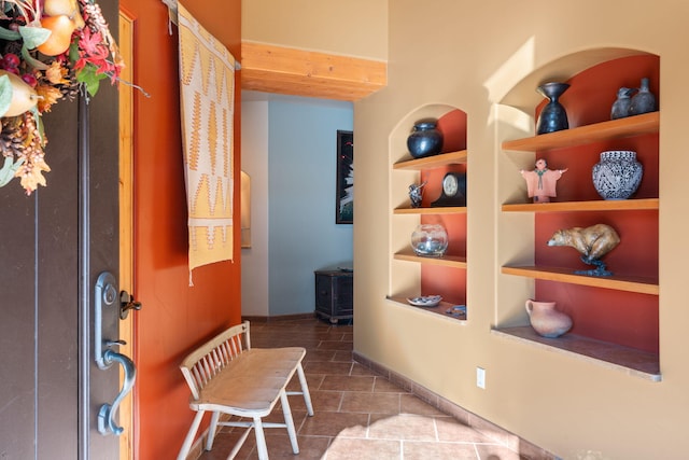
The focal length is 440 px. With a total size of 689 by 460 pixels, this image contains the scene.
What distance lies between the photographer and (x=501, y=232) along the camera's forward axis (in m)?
2.65

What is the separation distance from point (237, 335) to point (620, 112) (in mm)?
2501

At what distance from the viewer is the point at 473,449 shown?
101 inches

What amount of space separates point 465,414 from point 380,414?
0.57 metres

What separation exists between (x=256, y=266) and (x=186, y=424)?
351cm

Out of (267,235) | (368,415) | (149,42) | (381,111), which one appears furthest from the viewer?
(267,235)

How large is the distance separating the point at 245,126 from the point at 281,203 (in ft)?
3.61

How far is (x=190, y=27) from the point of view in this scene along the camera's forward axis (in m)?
2.19

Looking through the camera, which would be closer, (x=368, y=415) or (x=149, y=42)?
(x=149, y=42)

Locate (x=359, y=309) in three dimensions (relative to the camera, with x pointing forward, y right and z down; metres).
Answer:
(4.16, 0.14, 0.75)

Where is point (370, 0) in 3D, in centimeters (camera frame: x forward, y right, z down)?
(366, 22, -191)

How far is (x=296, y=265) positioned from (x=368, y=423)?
129 inches

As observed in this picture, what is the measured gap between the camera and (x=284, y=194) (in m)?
5.90

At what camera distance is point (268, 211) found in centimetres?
581

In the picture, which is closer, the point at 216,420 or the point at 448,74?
the point at 216,420

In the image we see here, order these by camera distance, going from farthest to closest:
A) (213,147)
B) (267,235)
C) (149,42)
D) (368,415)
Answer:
(267,235)
(368,415)
(213,147)
(149,42)

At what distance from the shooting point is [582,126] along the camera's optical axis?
2.34 meters

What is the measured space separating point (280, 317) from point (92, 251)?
5.13 meters

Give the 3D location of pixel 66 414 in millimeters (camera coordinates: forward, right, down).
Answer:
(804, -509, 337)

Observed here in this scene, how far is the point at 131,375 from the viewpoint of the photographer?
0.90m

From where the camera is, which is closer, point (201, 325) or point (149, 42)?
point (149, 42)

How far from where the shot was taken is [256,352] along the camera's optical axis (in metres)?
2.82

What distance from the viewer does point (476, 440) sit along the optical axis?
2.67 meters
